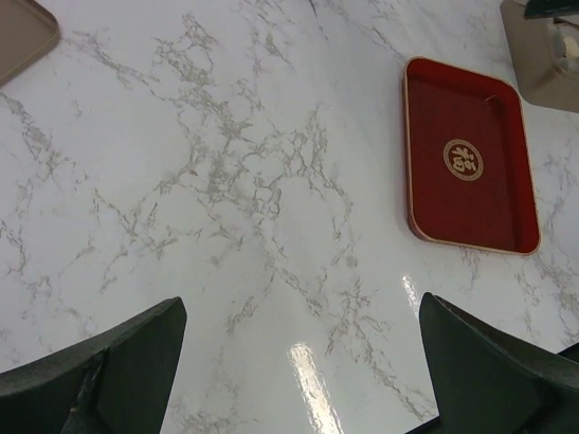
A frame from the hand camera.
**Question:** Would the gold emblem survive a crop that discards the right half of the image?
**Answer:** No.

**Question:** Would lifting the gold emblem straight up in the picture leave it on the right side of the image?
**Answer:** Yes.

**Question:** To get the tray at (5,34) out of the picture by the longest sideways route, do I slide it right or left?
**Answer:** Right.

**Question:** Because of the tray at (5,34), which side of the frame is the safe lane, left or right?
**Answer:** Right.

